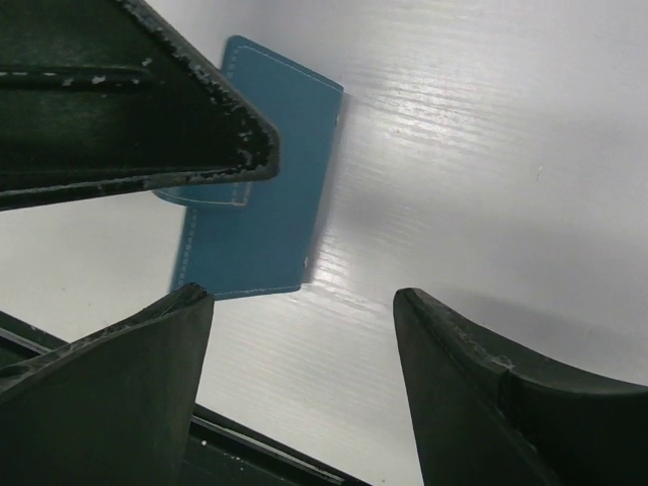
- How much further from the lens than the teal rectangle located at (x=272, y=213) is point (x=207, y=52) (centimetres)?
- Looks like 3.4 cm.
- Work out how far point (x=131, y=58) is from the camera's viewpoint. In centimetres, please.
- 8.9 cm or so.
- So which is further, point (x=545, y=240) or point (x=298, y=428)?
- That would be point (x=298, y=428).
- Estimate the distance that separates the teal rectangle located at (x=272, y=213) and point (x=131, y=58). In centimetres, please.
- About 12.1 cm.
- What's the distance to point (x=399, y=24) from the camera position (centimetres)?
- Around 21.0 cm.
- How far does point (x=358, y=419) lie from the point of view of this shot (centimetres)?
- Point (x=358, y=419) sits about 24.2 cm away.
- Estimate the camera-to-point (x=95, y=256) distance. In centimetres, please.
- 28.1 cm.
